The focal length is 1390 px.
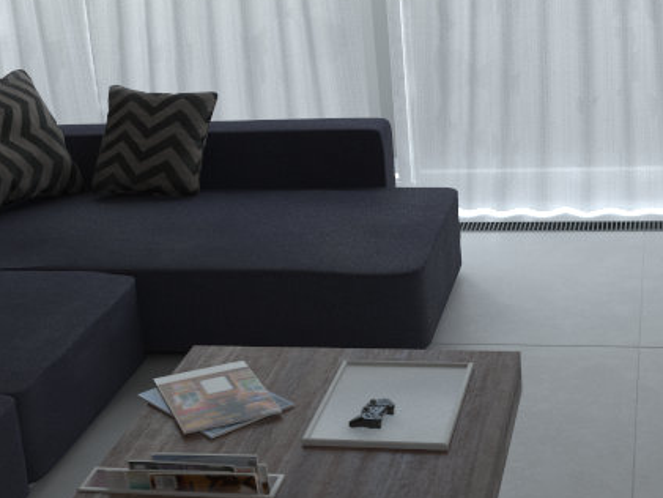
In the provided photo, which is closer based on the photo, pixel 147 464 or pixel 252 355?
pixel 147 464

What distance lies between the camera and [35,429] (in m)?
3.46

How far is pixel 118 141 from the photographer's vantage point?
4792mm

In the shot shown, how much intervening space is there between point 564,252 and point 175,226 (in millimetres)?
1393

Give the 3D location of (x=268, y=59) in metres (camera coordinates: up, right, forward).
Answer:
(0.74, -0.25, 5.42)

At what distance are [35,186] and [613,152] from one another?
212 cm

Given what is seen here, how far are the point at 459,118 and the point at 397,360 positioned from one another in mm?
2185

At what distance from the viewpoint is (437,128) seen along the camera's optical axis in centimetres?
528

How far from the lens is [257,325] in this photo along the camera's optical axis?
13.5 feet

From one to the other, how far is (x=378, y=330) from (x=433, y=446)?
1.23 metres

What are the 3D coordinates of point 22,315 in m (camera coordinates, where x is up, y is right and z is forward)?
(-0.18, -0.84, 3.80)

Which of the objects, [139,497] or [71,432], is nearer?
[139,497]

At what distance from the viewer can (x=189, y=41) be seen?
17.9 ft

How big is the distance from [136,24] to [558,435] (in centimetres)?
272

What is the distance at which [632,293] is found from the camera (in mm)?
4455

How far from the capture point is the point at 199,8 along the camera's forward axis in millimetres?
5414

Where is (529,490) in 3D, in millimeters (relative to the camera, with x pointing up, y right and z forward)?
(-570, 468, 3319)

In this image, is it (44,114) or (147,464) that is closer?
(147,464)

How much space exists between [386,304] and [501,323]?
18.9 inches

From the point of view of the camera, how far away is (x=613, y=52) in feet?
16.6

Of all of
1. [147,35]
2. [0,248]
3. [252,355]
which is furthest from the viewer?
[147,35]

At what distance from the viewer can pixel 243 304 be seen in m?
4.10

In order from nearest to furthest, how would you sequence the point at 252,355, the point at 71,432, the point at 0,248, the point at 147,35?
the point at 252,355, the point at 71,432, the point at 0,248, the point at 147,35
